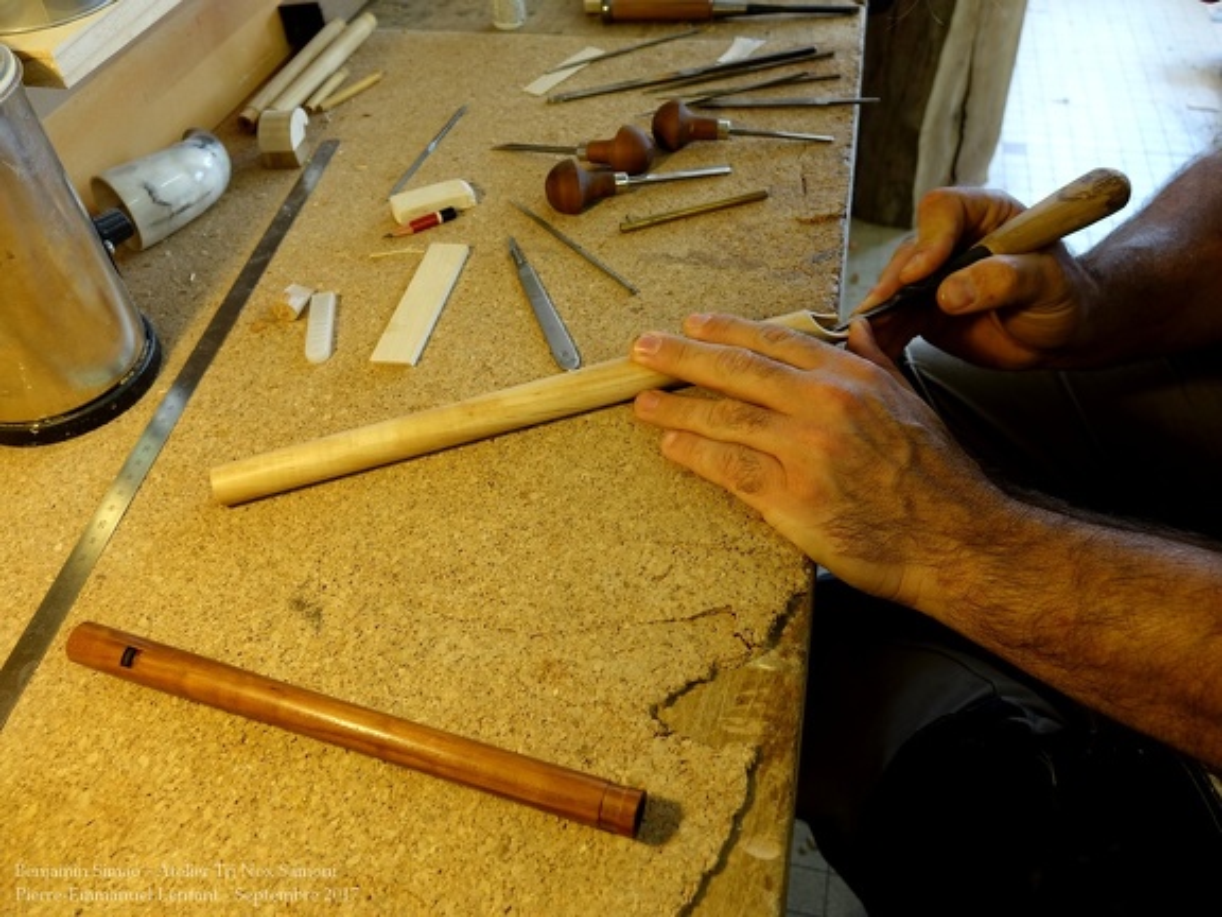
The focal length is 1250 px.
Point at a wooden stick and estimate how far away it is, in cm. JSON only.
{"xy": [448, 427], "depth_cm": 68.5}
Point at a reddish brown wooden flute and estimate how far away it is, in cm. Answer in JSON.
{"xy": [357, 729], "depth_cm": 57.1}
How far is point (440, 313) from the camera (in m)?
0.787
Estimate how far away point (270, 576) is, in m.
0.647
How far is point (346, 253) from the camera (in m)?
0.840
